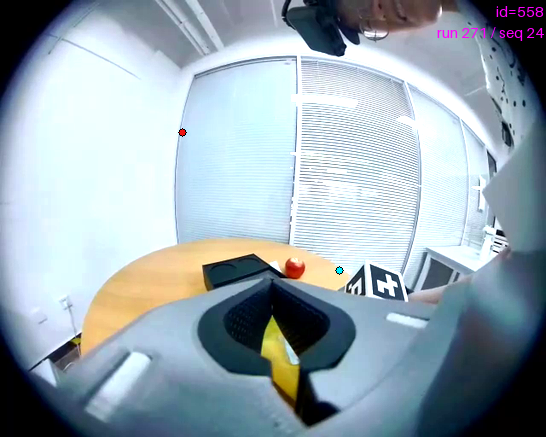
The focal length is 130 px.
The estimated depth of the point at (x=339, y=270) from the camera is 561 mm.
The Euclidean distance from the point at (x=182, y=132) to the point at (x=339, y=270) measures 1641 mm.
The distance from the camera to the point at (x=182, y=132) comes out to 949 mm.
